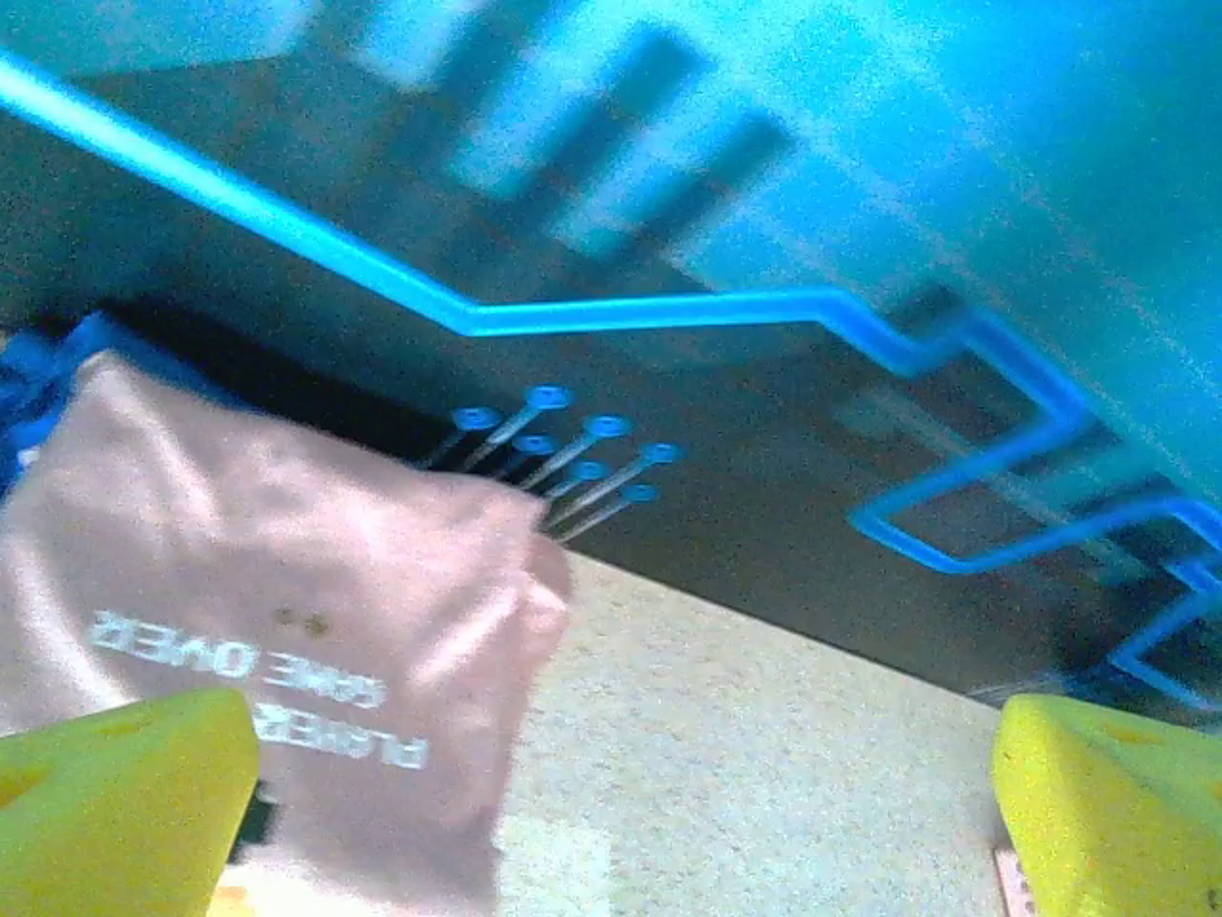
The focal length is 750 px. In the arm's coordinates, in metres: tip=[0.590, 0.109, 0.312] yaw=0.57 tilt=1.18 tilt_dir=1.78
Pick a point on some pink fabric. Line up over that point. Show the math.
Pink fabric: at (193, 543)
Going straight down, the gripper lands at: (173, 849)
Gap right in the picture ≈ -0.025 m, ignoring height (the point only appears right of the landing spot because of the viewpoint)
Gap up in the picture ≈ 0.105 m
Picture right, in the arm's axes = (cos(yaw), sin(yaw)) = (cos(0.57), sin(0.57)) = (0.842, 0.540)
Picture up, in the arm's axes = (-sin(yaw), cos(yaw)) = (-0.540, 0.842)
Move = gap right * picture right + gap up * picture up = -0.025 * (0.842, 0.540) + 0.105 * (-0.540, 0.842) = (-0.078, 0.075) m
Goal = tip + move = (0.590, 0.109) + (-0.078, 0.075) = (0.512, 0.184) m
Distance to move = sqrt((-0.078)^2 + 0.075^2) = 0.108 m
Lined up to begin with (within 0.02 m)? 0.108 >= 0.02, so no
